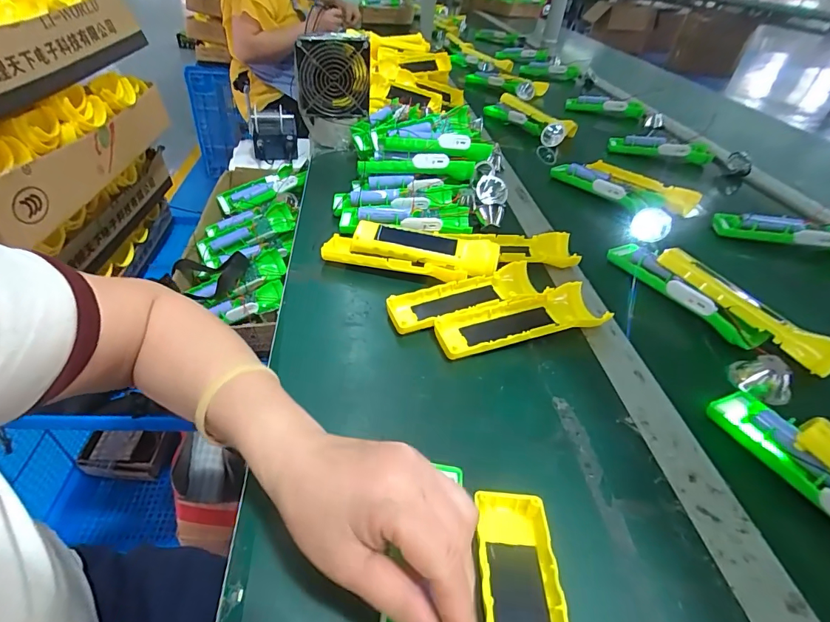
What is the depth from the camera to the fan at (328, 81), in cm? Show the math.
Edges: (332, 32), (332, 119)
Actual span across the view ~ 14.6 cm
Span in pixels = 119 - 32 = 87 px
Focal length ~ 420 px
Depth = focal length * actual span / span in pixels = 420 * 14.6 / 87 = 70.5 cm
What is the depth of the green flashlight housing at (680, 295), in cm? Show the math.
Edges: (615, 246), (762, 345)
Actual span across the view ~ 19.0 cm
Span in pixels = sqrt((762 - 615)**2 + (345 - 246)**2) = 177 px
Depth = focal length * actual span / span in pixels = 420 * 19.0 / 177 = 45.1 cm
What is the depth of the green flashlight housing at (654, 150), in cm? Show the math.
Edges: (608, 141), (714, 156)
Actual span across the view ~ 19.8 cm
Span in pixels = sqrt((714 - 608)**2 + (156 - 141)**2) = 107 px
Depth = focal length * actual span / span in pixels = 420 * 19.8 / 107 = 77.7 cm
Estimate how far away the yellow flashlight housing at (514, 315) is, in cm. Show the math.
Edges: (443, 351), (611, 312)
Actual span across the view ~ 16.6 cm
Span in pixels = sqrt((611 - 443)**2 + (351 - 312)**2) = 172 px
Depth = focal length * actual span / span in pixels = 420 * 16.6 / 172 = 40.5 cm
